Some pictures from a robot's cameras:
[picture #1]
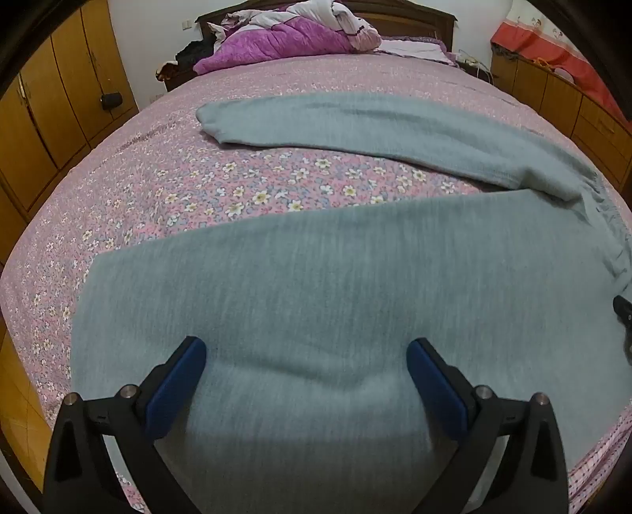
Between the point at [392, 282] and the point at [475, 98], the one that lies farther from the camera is the point at [475, 98].
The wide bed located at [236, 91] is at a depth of 36cm.
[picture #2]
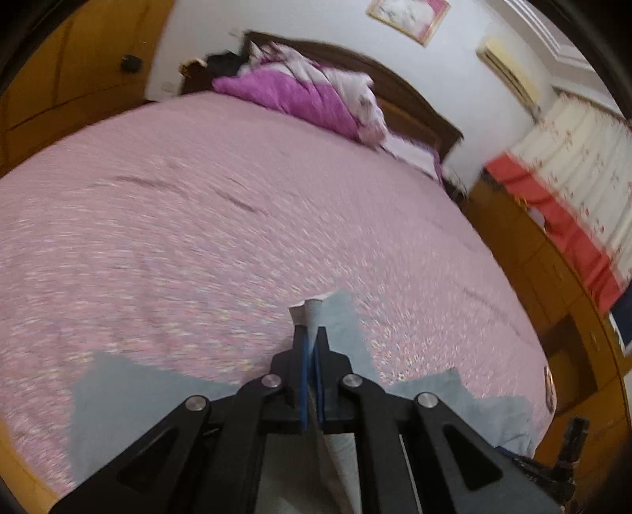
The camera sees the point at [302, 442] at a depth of 15cm.
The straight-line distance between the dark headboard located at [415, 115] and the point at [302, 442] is 216cm.
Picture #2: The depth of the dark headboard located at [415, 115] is 154cm.
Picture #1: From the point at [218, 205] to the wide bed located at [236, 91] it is 38cm.
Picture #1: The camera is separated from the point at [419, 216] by 12cm.
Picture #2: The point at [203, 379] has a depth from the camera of 15cm.
